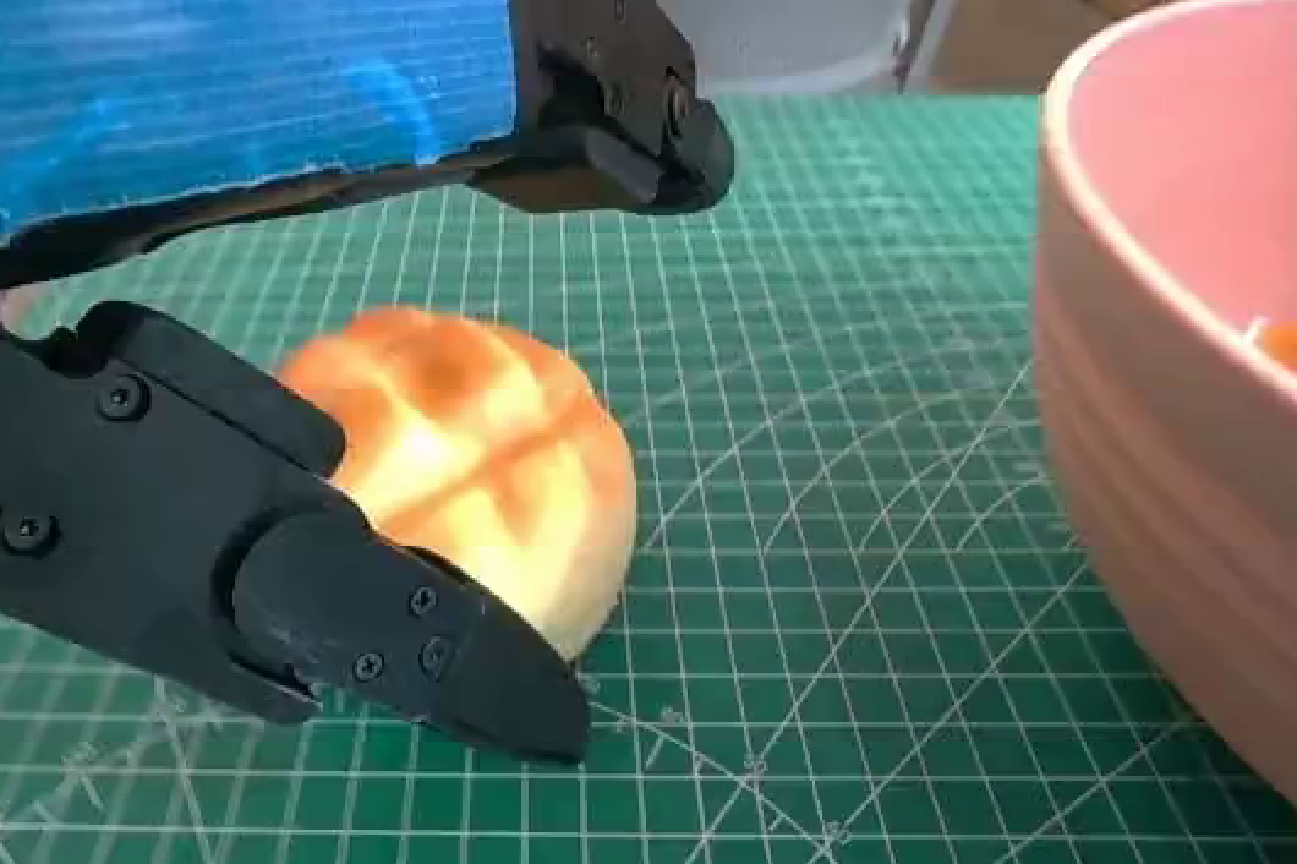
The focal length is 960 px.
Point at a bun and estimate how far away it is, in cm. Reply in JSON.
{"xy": [471, 473], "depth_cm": 16.0}
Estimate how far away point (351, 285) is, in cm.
28.2
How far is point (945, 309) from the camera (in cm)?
26.9
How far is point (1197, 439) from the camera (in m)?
0.111
